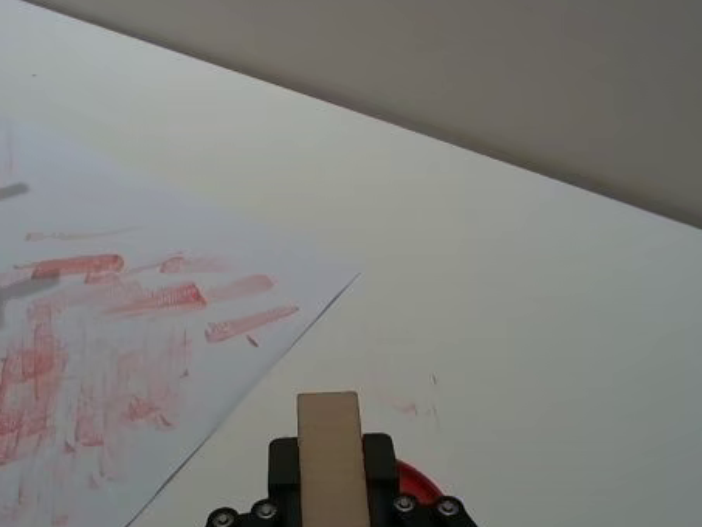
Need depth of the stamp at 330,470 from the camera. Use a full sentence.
The estimated depth of the stamp at 330,470 from the camera is 5.9 in.
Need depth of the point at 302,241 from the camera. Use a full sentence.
The estimated depth of the point at 302,241 from the camera is 12.3 in.
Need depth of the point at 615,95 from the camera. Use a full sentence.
The estimated depth of the point at 615,95 from the camera is 12.7 in.
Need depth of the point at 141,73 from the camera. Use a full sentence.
The estimated depth of the point at 141,73 from the camera is 17.4 in.
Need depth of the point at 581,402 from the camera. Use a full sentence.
The estimated depth of the point at 581,402 from the camera is 9.8 in.
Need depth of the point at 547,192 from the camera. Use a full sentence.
The estimated depth of the point at 547,192 from the camera is 13.7 in.
